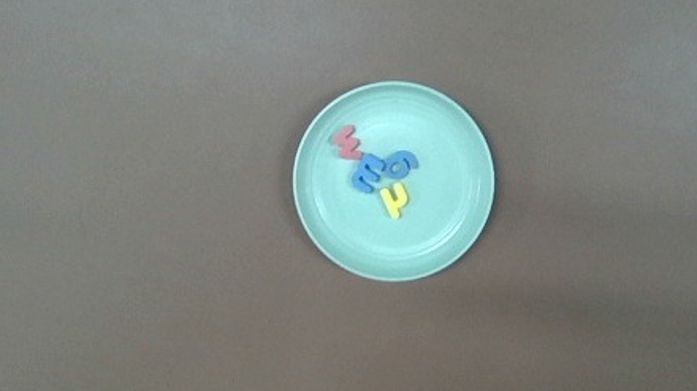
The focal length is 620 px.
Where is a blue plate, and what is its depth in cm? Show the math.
Location: (395, 176)
Edges: (293, 182), (493, 182)
Span in the image = 493 − 293 = 200 px
Physical span ≈ 19.8 cm
Depth = focal length × physical span / span in the image = 620 × 19.8 / 200 = 61.4 cm
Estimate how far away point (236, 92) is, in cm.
61.6
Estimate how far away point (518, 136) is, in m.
0.620
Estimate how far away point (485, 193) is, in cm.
61.3
